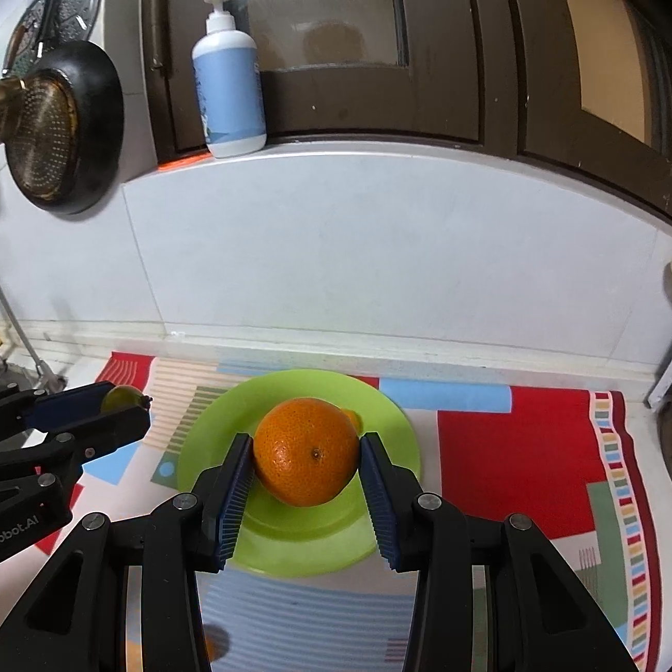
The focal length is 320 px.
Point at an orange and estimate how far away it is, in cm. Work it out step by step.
Position in the image: (305, 444)
Opposite edges: (253, 455), (358, 449)
Apparent span = √((358 − 253)² + (455 − 449)²) = 105 px
Real span ≈ 3.7 cm
Depth = focal length × real span / apparent span = 320 × 3.7 / 105 = 11.3 cm
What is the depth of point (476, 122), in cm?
21.4
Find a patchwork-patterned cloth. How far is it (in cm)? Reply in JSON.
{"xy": [552, 456], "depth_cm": 24.5}
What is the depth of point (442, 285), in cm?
27.5
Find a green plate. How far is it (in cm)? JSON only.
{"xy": [282, 539], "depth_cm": 21.9}
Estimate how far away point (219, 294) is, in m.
0.334
